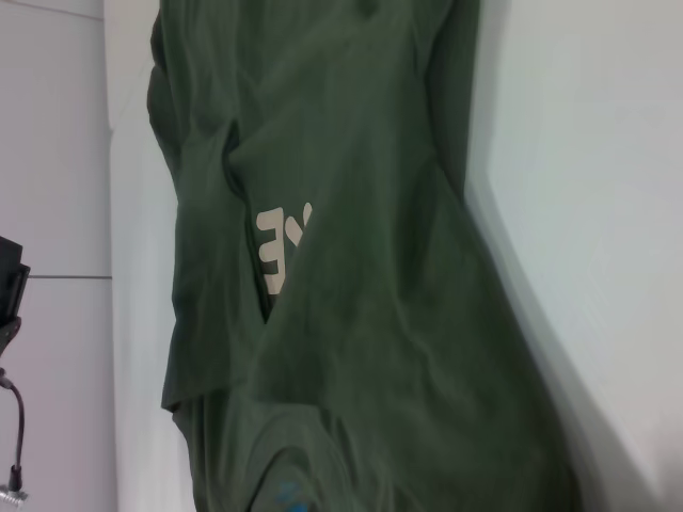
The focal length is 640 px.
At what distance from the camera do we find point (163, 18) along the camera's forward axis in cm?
64.1

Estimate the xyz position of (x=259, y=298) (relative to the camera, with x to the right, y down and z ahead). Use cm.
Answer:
(-5.8, 2.5, 42.4)

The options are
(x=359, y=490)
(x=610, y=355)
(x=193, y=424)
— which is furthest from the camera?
(x=193, y=424)

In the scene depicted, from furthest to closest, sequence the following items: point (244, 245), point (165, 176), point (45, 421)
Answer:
point (45, 421)
point (165, 176)
point (244, 245)

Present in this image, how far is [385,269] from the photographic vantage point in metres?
0.289

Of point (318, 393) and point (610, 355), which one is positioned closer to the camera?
point (610, 355)

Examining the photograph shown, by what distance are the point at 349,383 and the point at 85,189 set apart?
2.552 ft

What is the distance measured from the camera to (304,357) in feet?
1.110

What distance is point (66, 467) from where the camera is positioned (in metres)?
0.879

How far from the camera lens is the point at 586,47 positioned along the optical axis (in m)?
0.221

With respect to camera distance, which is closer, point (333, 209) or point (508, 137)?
point (508, 137)

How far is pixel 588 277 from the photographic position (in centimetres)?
22.2

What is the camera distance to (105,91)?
1.002 meters

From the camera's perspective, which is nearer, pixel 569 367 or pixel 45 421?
pixel 569 367

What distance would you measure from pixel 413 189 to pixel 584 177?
74 millimetres

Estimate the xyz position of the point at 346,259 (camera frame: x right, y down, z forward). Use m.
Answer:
(-0.001, 0.000, 0.316)

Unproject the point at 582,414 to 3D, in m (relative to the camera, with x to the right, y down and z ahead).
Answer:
(0.081, 0.053, 0.224)

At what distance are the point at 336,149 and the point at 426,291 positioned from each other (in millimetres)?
106

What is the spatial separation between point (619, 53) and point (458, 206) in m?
0.078

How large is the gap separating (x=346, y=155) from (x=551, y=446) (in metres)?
0.169

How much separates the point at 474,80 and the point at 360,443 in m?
0.173

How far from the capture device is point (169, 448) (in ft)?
2.081

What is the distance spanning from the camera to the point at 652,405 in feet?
0.668
